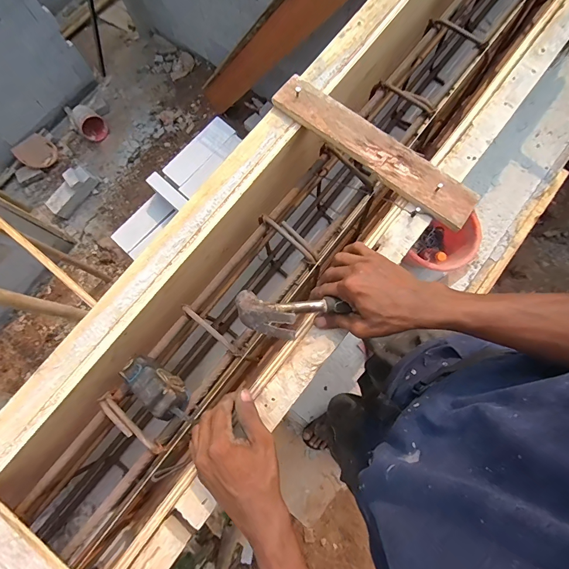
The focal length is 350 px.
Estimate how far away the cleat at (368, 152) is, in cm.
45.5
